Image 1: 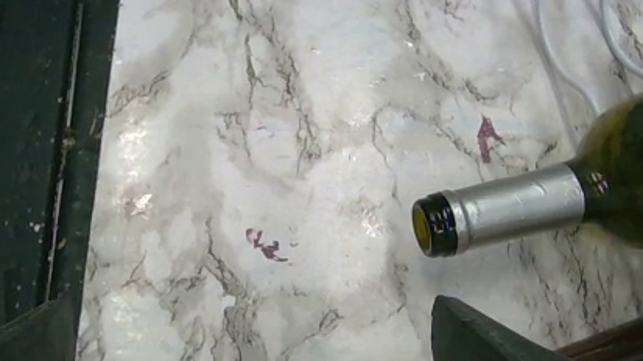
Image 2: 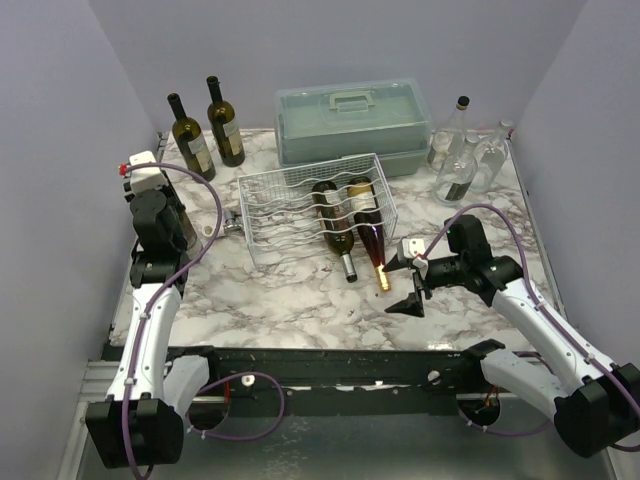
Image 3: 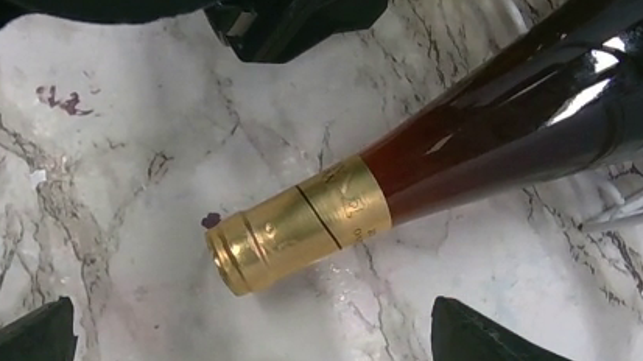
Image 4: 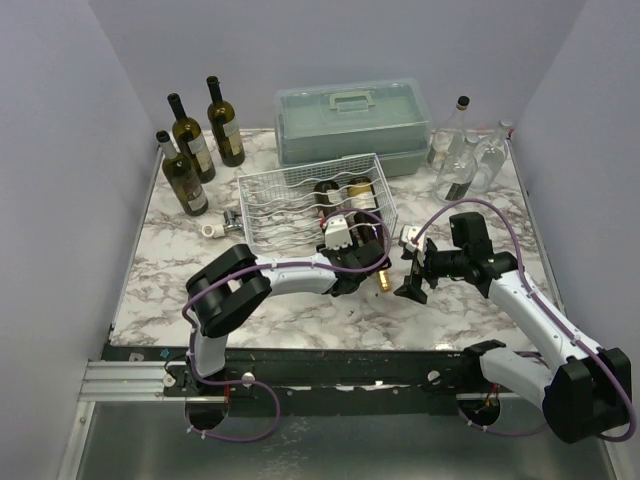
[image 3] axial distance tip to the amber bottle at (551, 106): 8 centimetres
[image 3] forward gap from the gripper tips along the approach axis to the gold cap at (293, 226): 6 centimetres
